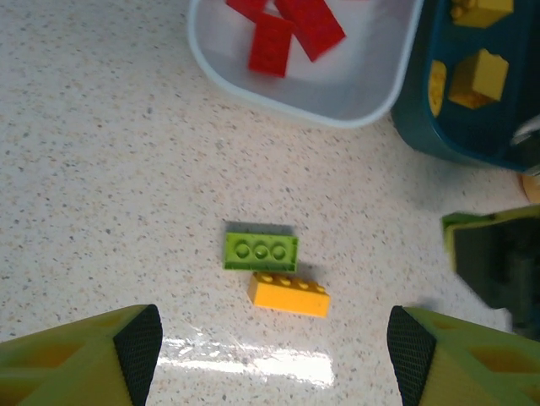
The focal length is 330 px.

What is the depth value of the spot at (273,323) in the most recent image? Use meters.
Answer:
around 0.297 meters
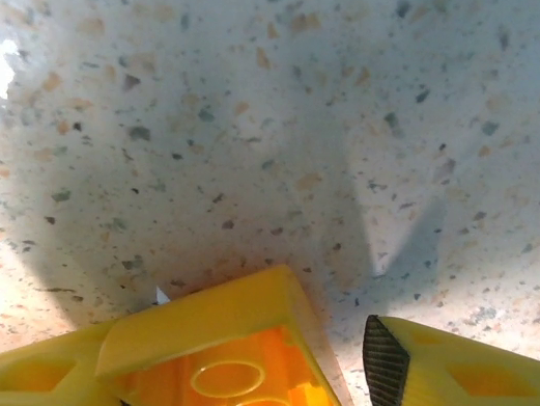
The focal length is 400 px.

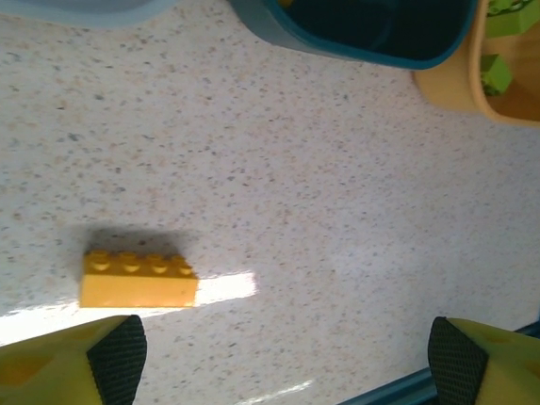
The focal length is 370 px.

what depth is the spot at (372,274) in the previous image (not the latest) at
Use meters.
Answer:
around 0.091 meters
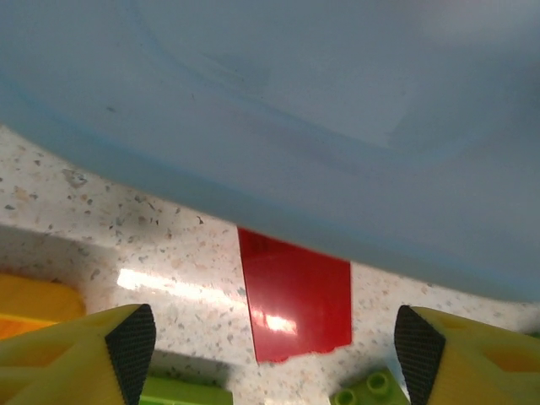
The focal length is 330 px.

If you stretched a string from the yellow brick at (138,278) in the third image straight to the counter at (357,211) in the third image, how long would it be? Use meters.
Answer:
around 0.185 meters
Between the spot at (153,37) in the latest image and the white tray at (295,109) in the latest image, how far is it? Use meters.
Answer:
around 0.047 meters
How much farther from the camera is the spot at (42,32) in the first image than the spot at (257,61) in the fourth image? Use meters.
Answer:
0.154 meters
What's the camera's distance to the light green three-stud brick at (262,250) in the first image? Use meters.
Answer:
around 0.285 meters
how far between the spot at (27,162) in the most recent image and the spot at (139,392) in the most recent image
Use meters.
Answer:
around 0.078 meters
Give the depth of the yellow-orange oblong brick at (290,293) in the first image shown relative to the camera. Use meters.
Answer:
around 0.267 meters
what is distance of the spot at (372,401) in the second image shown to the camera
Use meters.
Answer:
around 0.090 meters
